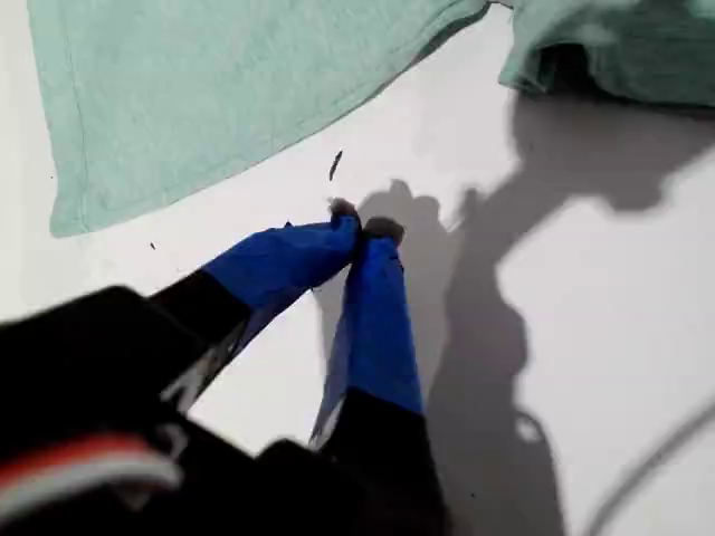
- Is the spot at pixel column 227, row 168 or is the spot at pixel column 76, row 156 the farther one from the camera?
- That would be the spot at pixel column 76, row 156.
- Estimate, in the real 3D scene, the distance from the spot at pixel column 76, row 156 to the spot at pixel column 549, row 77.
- Best guess: 203 mm.
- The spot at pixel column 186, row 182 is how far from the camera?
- Somewhere near 217 mm.
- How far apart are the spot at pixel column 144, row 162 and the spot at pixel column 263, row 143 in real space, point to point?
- They're about 60 mm apart.
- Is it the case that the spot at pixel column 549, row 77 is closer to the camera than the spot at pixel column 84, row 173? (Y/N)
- Y
